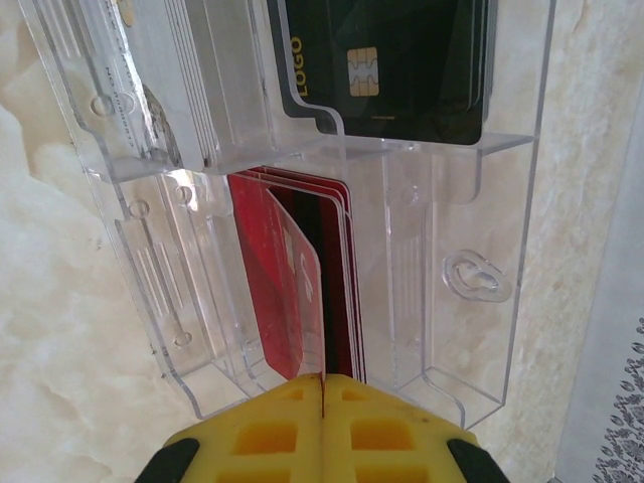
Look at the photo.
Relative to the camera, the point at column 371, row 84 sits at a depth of 9.7 centimetres.
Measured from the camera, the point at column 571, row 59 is 26.7 centimetres away.
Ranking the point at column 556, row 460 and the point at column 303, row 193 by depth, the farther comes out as the point at column 556, row 460.
